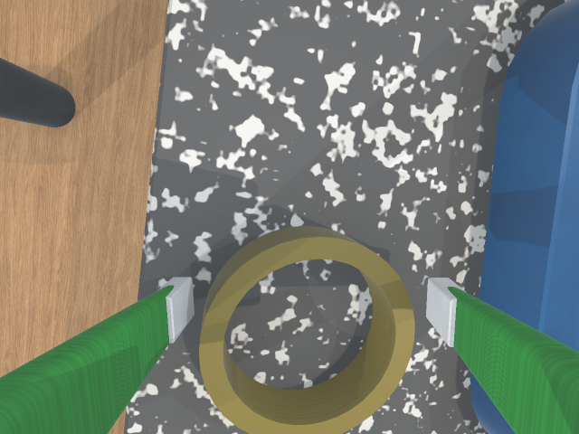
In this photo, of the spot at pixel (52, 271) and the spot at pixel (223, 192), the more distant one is the spot at pixel (52, 271).
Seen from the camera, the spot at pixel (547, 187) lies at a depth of 5.7 inches.
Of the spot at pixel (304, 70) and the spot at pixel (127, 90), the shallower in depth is the spot at pixel (304, 70).
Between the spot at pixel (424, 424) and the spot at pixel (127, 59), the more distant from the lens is the spot at pixel (127, 59).
